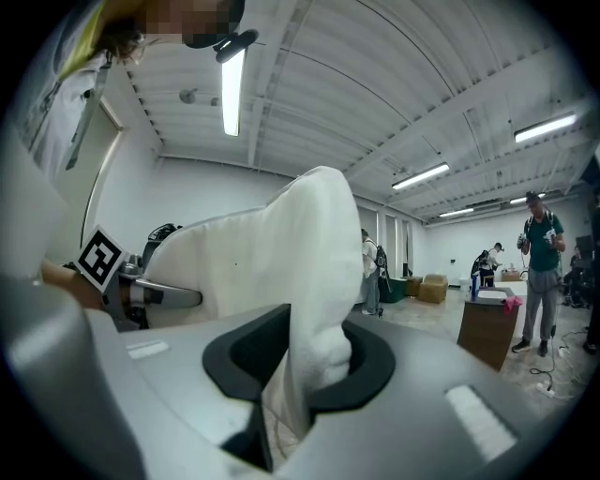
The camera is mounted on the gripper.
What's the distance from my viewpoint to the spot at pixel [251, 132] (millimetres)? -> 1678mm, roughly.
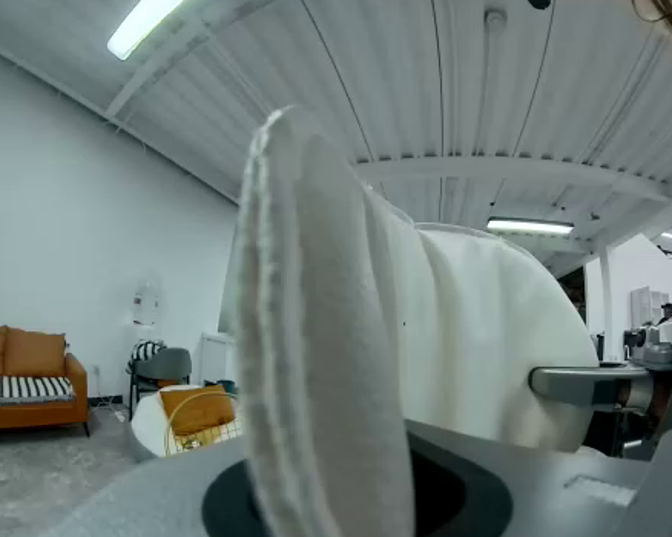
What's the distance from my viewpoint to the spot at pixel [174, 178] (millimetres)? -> 2445mm, roughly.
